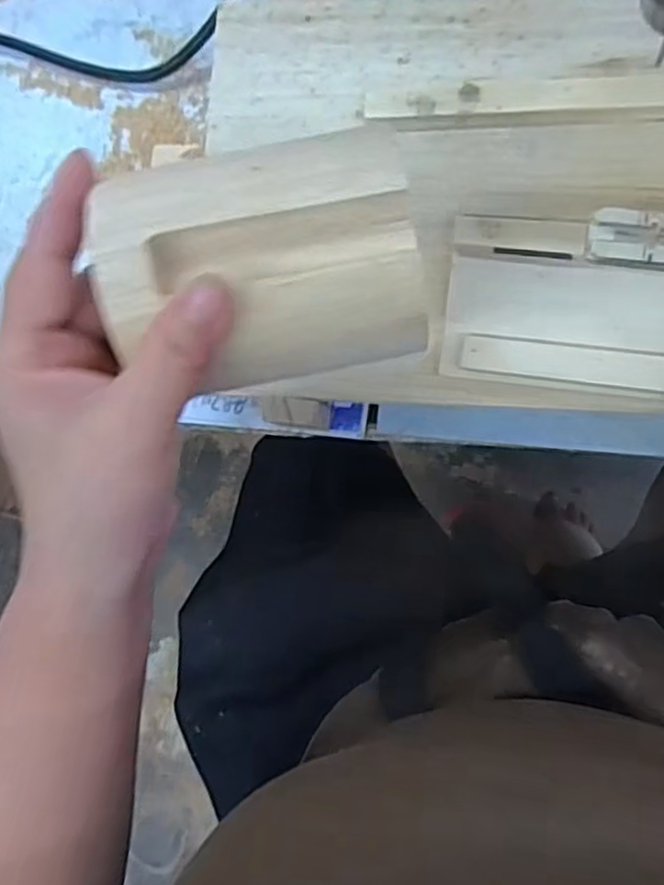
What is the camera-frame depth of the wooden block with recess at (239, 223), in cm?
22.7
